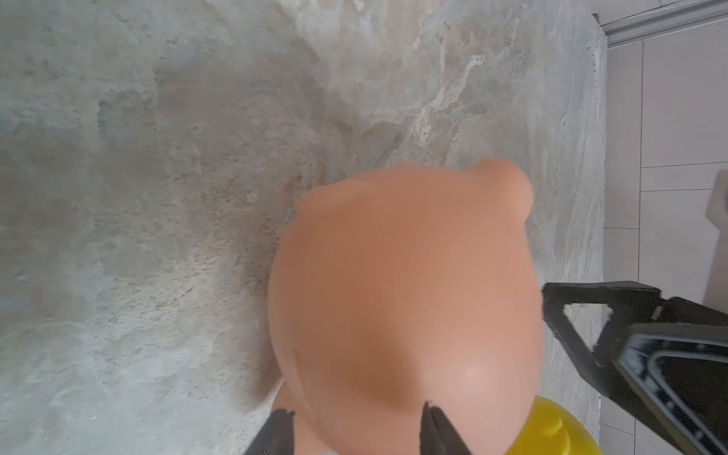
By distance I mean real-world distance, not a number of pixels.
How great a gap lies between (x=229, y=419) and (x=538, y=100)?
1.290ft

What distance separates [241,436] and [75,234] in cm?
10.0

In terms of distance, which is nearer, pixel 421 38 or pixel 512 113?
pixel 421 38

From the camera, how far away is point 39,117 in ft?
0.343

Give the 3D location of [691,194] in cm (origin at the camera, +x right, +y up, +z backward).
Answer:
(51.7, 5.0, -57.9)

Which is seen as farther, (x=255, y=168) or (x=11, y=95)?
(x=255, y=168)

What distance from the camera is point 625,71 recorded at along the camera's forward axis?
0.627 meters

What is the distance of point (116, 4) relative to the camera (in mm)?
116

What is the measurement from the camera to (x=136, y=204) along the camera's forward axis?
0.406 ft

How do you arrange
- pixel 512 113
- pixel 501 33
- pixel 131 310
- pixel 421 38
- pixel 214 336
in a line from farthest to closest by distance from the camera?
pixel 512 113, pixel 501 33, pixel 421 38, pixel 214 336, pixel 131 310

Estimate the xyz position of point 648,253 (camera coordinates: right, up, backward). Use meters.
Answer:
(0.479, -0.041, -0.620)

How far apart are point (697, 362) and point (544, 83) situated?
31.2cm

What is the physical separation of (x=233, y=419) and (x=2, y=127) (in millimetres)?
123

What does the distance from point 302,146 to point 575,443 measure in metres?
0.238

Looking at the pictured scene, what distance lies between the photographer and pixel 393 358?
9.8cm

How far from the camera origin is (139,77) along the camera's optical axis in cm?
12.2

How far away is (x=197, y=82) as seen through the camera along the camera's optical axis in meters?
0.136

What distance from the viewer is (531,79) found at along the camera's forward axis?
0.370 metres

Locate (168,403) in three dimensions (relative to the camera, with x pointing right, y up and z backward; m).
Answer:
(-0.072, -0.060, -0.134)

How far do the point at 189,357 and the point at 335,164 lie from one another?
10.4 centimetres

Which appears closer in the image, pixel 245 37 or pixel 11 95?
pixel 11 95

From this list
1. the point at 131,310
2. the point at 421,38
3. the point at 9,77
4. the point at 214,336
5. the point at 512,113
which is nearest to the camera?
the point at 9,77

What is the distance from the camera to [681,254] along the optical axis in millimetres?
592
